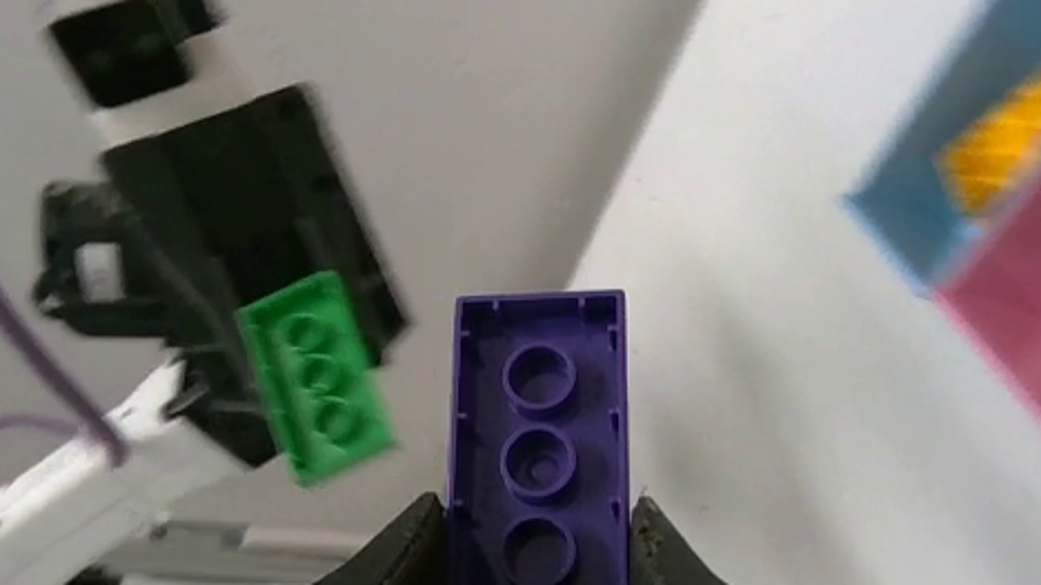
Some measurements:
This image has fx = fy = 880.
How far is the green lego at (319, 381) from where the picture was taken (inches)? 10.5 inches.
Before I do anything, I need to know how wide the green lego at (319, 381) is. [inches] 1.3 inches.
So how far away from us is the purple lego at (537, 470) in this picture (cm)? 15.4 centimetres.
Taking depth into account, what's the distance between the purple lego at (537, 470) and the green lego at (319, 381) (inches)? 5.4 inches.
